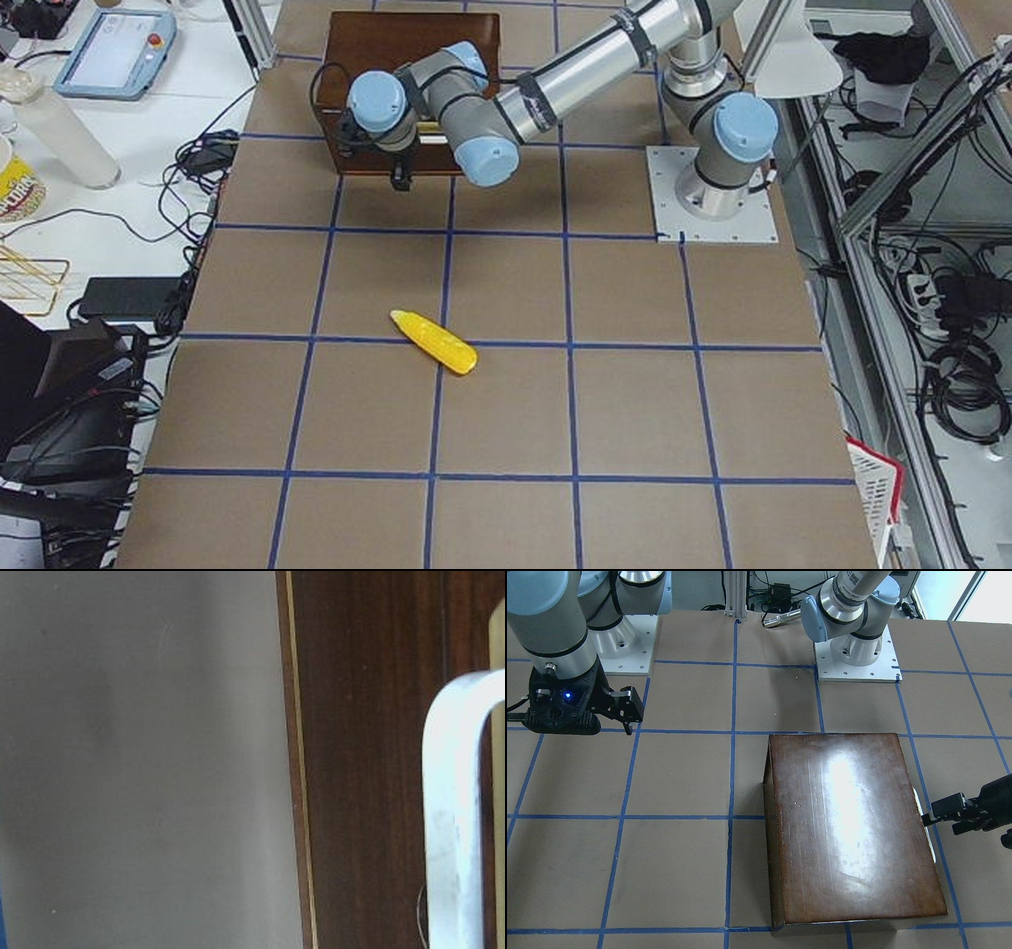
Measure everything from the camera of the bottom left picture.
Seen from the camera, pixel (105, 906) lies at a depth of 26 centimeters.
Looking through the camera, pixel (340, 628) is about 24 centimeters away.
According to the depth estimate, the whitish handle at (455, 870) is 14 centimeters from the camera.
